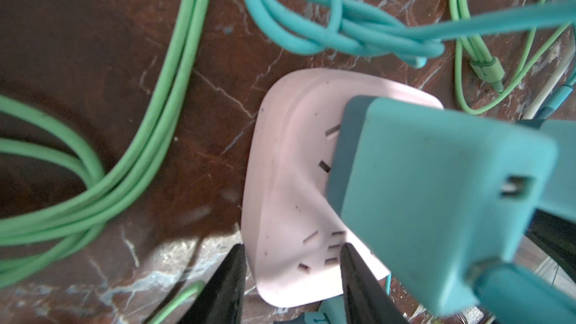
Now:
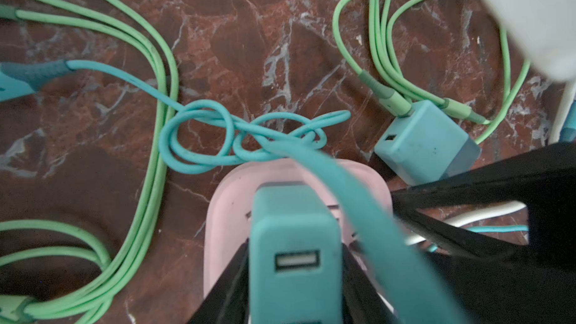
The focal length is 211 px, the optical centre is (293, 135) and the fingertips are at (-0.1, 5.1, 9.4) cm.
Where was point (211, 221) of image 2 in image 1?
[282, 133]
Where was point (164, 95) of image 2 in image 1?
out of view
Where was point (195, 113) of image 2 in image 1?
out of view
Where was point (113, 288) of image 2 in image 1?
[113, 208]
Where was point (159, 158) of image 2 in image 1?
[193, 28]
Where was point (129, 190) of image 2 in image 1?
[130, 69]
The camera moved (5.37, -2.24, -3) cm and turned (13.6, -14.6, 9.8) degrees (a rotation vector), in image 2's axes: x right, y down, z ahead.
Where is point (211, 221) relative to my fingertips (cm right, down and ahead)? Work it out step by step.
Same point in image 1: (282, 133)
Lens distortion: small
Without the rotation = (282, 133) rotated by (-13.6, 14.6, -9.8) degrees = (341, 182)
Disparity in x = 341 − 211 = 130 px
Pixels from centre = 341 − 293 = 48 px
Depth = (focal length × move right − pixels from centre × move ahead) ÷ disparity = (211 × 5.37 − 48 × (-3)) ÷ 130 = (1133.07 − (-144)) ÷ 130 = 1277.07 ÷ 130 = 9.8 cm
Right of the camera ≈ -3.8 cm
Down from the camera ≈ 3.7 cm
Offset = (right, down, depth) − fingertips = (-3.8, 3.7, 9.8) − (-0.1, 5.1, 9.4) = (-3.7, -1.4, 0.4) cm
Between the fingers? maybe
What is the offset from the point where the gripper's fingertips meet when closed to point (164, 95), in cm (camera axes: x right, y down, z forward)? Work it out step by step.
Same point in image 1: out of view, so can't triangulate
Estimated depth ≈ 11.0 cm
Right of the camera ≈ -6.8 cm
Down from the camera ≈ -1.9 cm
Offset = (right, down, depth) − fingertips = (-6.8, -1.9, 11.0) − (-0.1, 5.1, 9.4) = (-6.7, -7.0, 1.6) cm
Between the fingers? no
